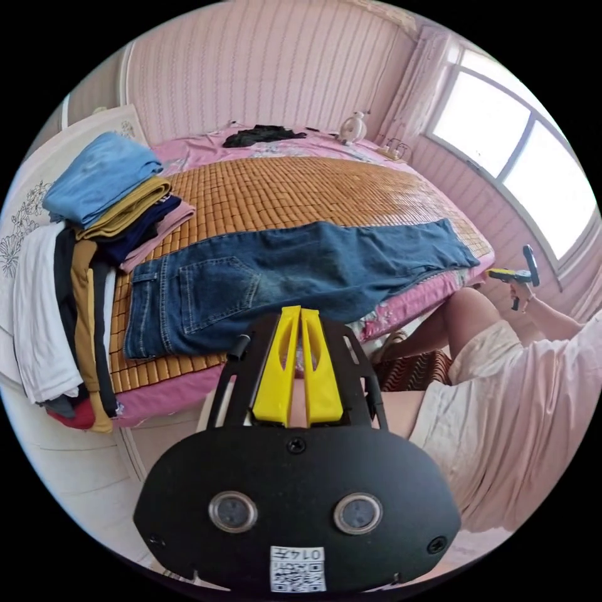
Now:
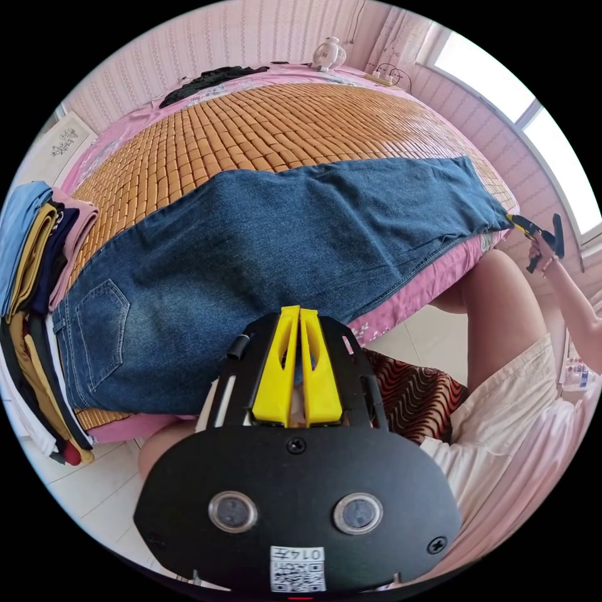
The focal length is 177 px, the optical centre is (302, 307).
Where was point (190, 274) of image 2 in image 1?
[307, 267]
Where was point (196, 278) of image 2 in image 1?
[311, 270]
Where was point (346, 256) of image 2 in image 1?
[380, 274]
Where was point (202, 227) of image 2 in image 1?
[313, 246]
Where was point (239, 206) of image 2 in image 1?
[331, 241]
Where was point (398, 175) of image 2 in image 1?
[400, 236]
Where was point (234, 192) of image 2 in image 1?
[327, 233]
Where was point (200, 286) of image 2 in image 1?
[314, 274]
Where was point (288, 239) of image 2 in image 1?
[354, 262]
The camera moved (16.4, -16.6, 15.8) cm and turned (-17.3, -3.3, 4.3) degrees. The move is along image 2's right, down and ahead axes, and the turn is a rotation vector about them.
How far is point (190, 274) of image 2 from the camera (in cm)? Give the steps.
Match in image 1: (307, 267)
Lens distortion: too large to triangulate
Estimated depth ≈ 19.8 cm
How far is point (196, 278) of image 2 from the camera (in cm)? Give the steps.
Match in image 1: (311, 270)
Lens distortion: too large to triangulate
Estimated depth ≈ 19.8 cm
